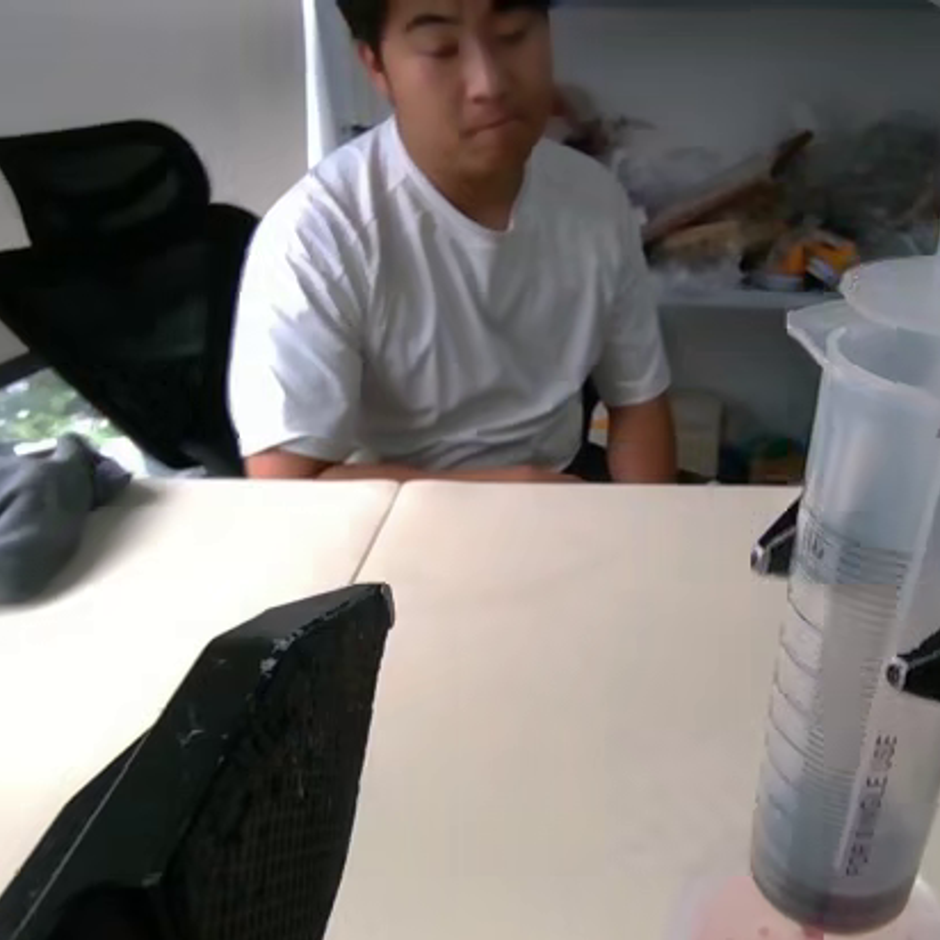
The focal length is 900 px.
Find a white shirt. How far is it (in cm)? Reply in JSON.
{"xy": [414, 336], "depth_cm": 94.8}
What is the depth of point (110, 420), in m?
1.050
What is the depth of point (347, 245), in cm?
89.1
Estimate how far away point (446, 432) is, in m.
1.024
